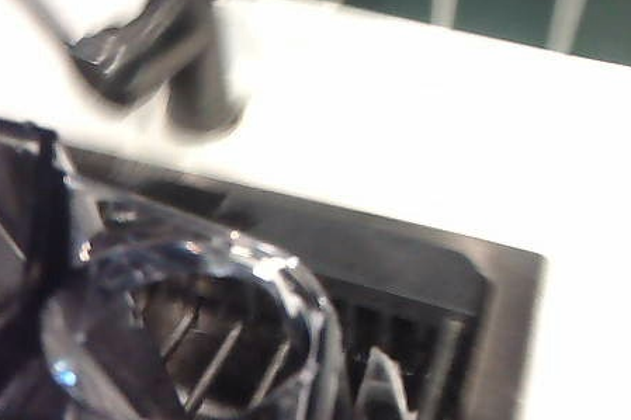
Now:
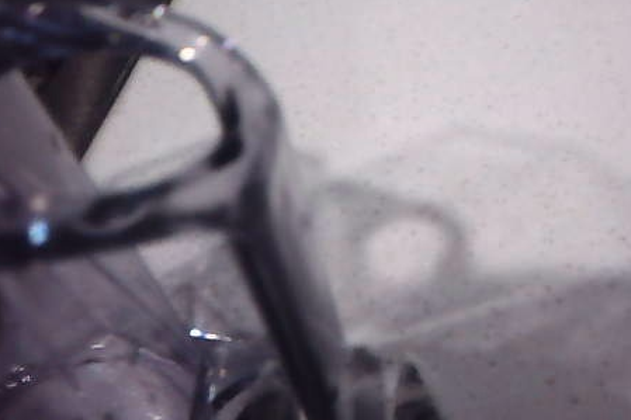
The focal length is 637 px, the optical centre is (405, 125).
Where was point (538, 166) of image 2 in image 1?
out of view
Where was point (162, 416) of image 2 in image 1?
out of view
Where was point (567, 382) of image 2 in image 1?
out of view
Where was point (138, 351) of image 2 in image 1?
out of view
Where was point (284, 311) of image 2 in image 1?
out of view
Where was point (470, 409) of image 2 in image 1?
out of view
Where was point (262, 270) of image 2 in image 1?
out of view
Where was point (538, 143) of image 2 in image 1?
out of view
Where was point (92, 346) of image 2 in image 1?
out of view
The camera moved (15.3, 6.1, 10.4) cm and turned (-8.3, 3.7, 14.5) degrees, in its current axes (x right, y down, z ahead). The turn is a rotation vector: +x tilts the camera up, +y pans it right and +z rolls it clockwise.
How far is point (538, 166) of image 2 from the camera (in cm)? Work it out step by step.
Match in image 1: out of view, so can't triangulate
Estimated depth ≈ 16.3 cm
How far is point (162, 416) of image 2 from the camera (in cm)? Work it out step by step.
Match in image 1: out of view, so can't triangulate
Estimated depth ≈ 13.0 cm
